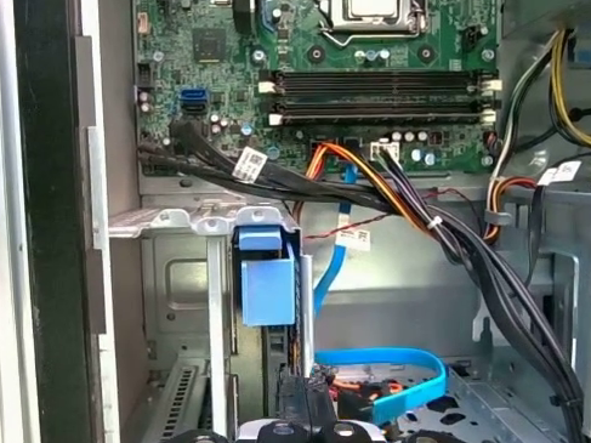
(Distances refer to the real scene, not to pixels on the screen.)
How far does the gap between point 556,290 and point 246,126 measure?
248 mm

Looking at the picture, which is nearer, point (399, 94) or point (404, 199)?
point (404, 199)

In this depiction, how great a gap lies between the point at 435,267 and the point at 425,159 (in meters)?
0.09

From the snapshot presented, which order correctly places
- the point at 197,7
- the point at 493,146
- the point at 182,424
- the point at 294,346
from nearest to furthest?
the point at 294,346 → the point at 182,424 → the point at 197,7 → the point at 493,146

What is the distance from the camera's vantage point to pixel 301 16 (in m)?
0.32

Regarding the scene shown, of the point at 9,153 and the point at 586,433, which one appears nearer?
the point at 586,433

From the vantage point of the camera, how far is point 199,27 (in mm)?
311

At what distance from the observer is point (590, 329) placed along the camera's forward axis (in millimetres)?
203

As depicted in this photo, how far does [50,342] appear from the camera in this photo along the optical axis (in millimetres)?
168

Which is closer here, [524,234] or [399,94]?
[524,234]

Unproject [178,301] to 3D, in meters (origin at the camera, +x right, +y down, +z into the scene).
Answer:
(-0.083, 0.057, 0.342)

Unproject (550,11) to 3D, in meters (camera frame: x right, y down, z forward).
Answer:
(0.151, -0.125, 0.287)

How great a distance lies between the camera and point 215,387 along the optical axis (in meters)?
0.20

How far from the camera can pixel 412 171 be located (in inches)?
13.24

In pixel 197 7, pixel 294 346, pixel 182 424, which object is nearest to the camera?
pixel 294 346

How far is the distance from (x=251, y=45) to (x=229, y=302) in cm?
19.2

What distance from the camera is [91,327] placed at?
0.17m

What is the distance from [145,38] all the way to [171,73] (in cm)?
2.9

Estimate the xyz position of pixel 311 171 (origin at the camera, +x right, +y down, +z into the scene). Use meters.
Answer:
(0.009, -0.030, 0.287)

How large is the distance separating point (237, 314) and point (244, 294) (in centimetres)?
1.1

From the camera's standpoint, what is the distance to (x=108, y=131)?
257 mm

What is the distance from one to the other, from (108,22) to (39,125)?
13.0 centimetres

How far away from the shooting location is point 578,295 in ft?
0.85
